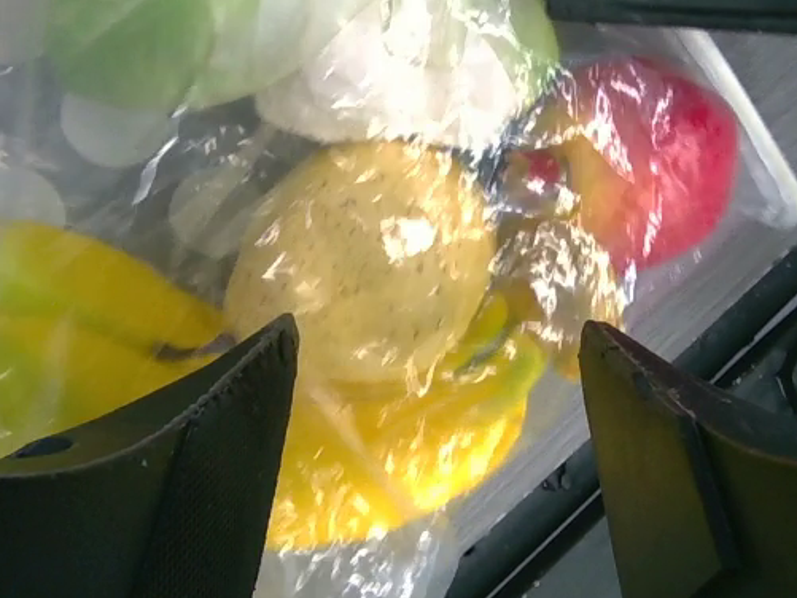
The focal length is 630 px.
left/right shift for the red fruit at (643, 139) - 6 cm right
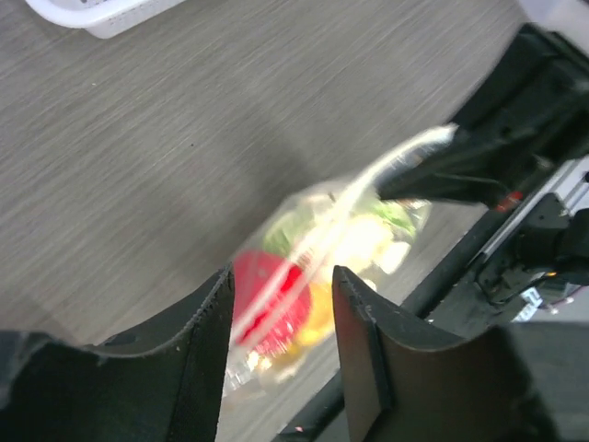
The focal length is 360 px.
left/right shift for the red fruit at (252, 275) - 3 cm left
